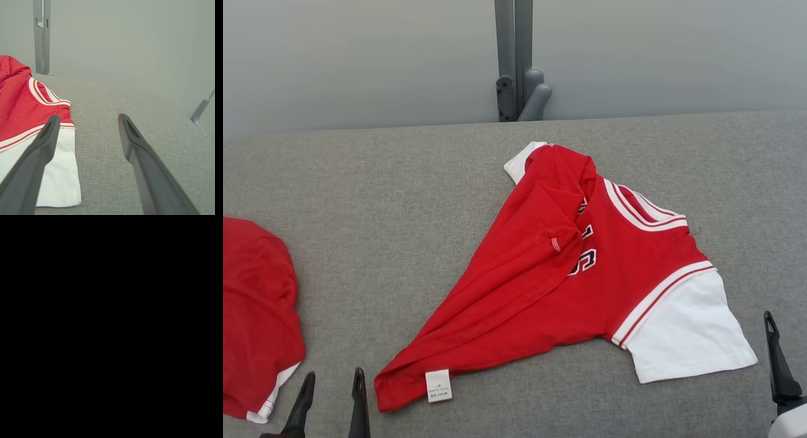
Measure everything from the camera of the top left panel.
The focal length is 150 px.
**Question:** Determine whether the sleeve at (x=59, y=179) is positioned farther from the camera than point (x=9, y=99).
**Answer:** no

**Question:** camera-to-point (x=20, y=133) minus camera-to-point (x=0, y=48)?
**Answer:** -45.0 cm

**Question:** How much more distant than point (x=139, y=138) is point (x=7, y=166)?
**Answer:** 8.9 cm

